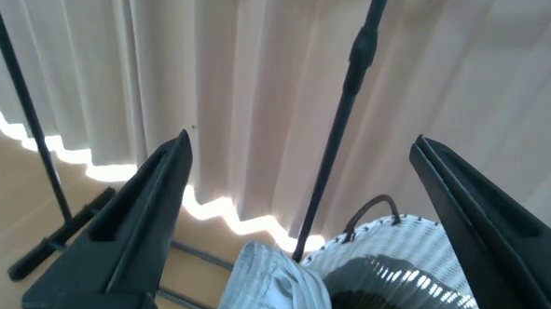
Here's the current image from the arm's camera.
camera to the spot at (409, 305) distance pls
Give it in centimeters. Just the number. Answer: 72.4
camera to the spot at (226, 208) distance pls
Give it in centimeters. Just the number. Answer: 108.8
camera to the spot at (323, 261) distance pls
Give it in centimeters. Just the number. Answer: 55.0
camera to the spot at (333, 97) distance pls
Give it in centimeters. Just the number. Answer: 78.2
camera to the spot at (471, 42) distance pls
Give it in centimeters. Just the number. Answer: 62.6
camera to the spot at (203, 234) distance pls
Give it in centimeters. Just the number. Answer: 99.7
